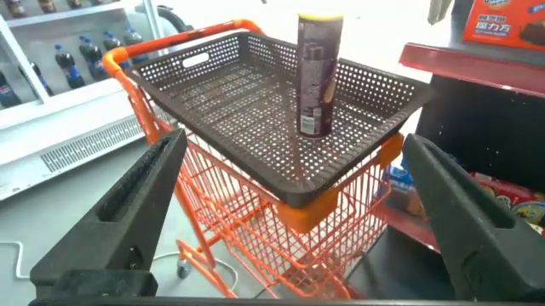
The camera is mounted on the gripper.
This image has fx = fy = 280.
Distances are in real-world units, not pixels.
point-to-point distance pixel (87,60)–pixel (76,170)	0.63 m
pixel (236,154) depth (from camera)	0.37 m
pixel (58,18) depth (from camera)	1.31 m
